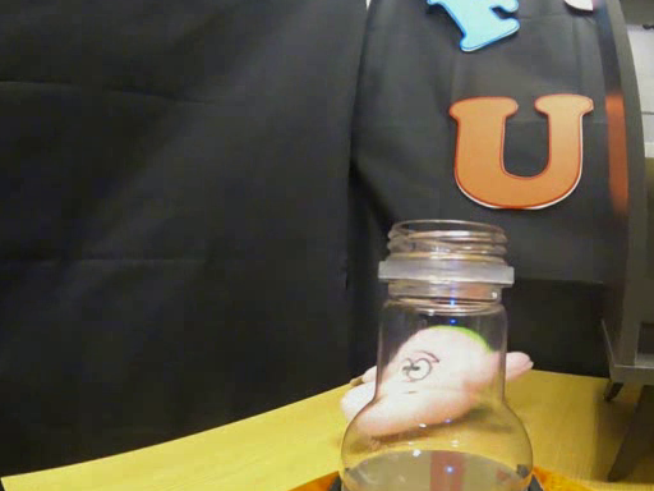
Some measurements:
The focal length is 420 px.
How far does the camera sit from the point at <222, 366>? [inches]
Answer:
30.6 in
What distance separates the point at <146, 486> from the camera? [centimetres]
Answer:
27.0 cm
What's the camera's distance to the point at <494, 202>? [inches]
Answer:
29.0 in
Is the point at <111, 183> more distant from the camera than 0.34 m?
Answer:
yes
